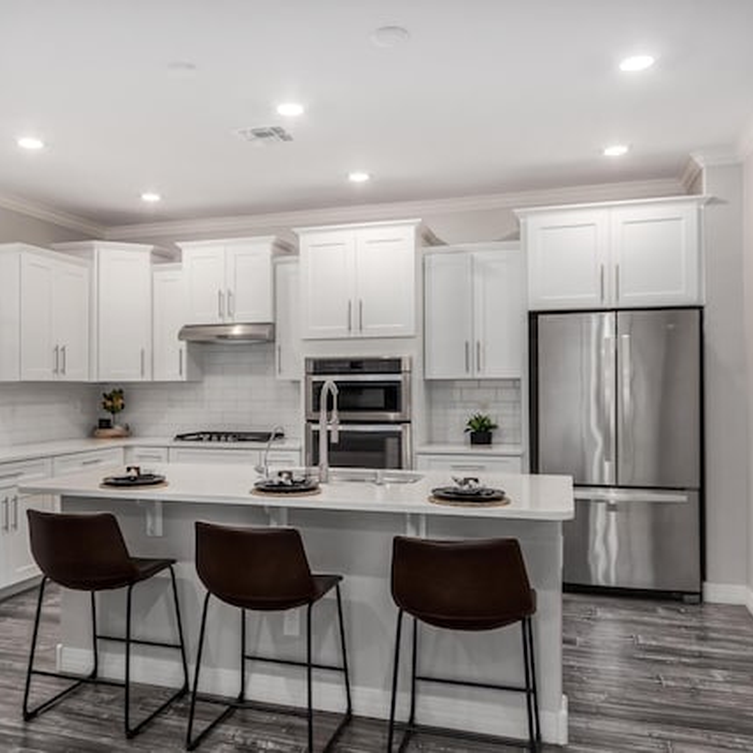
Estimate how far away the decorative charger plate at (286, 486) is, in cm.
312.1
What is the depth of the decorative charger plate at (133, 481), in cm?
337.3
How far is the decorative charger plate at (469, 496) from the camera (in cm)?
286.1
